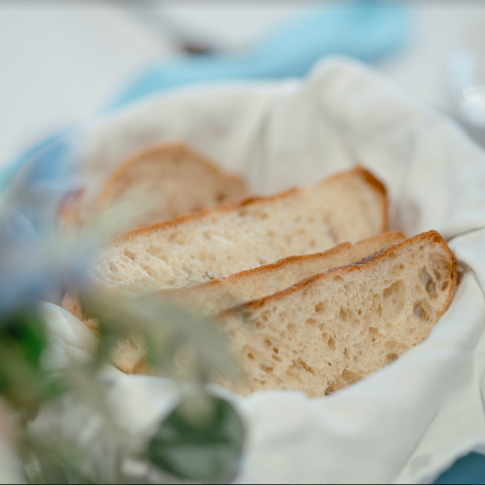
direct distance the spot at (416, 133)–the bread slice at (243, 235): 81 mm
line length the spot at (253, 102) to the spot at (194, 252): 102 mm
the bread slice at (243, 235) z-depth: 240 mm
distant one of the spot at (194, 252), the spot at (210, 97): The spot at (210, 97)
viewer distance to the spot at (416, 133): 259 mm
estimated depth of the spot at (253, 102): 306 mm
